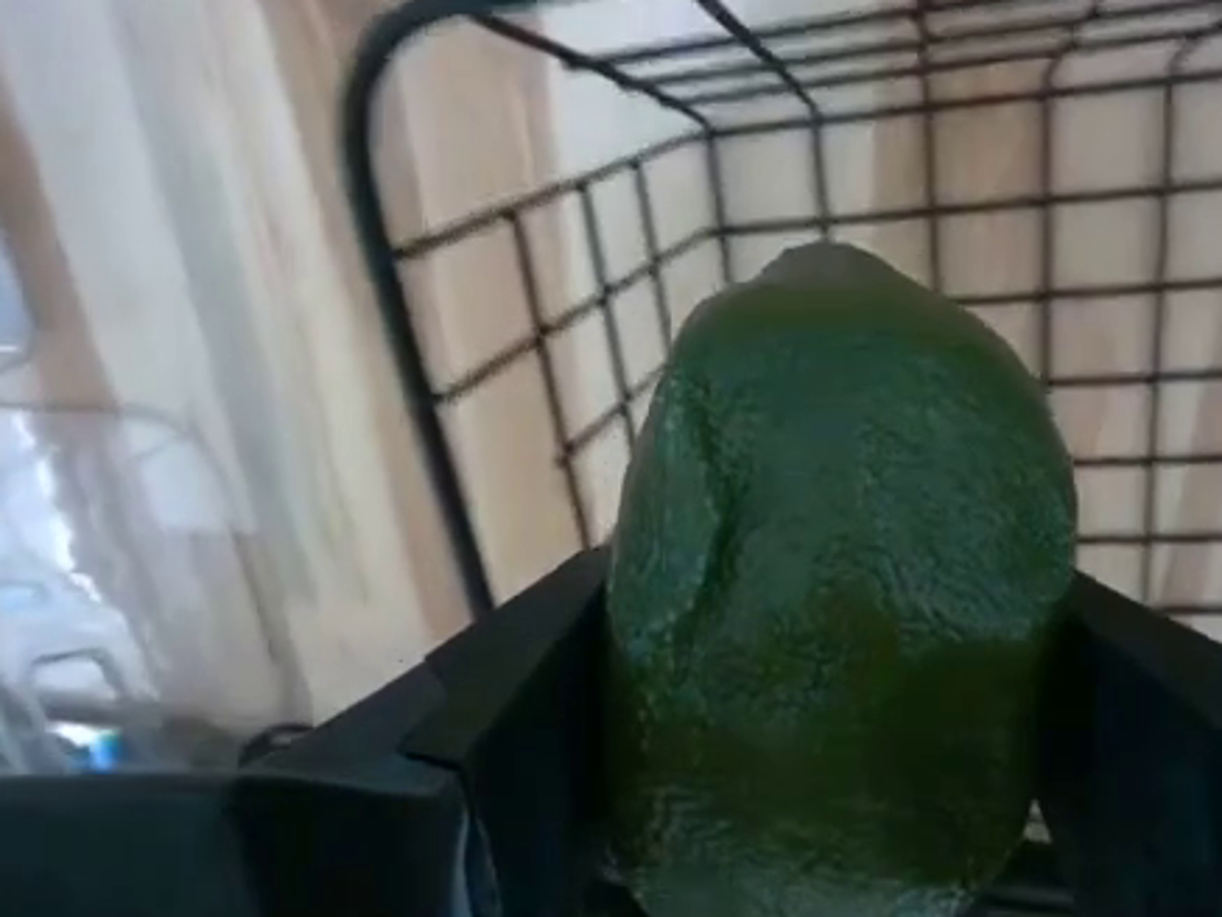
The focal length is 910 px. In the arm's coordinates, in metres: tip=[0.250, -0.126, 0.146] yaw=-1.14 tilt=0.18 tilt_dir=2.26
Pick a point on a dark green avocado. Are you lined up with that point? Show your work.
Dark green avocado: pixel (834, 568)
Going straight down, the gripper lands at: (808, 593)
Offset right in the picture ≈ 0.005 m
Offset up in the picture ≈ 0.018 m
Picture right, in the arm's axes = (cos(yaw), sin(yaw)) = (cos(-1.14), sin(-1.14)) = (0.418, -0.909)
Picture up, in the arm's axes = (-sin(yaw), cos(yaw)) = (0.909, 0.418)
Move = offset right * picture right + offset up * picture up = 0.005 * (0.418, -0.909) + 0.018 * (0.909, 0.418) = (0.018, 0.003) m
Target = tip + move = (0.250, -0.126) + (0.018, 0.003) = (0.268, -0.123) m
Distance to move = sqrt(0.018^2 + 0.003^2) = 0.018 m
Lined up (within 0.02 m)? 0.018 < 0.02, so yes
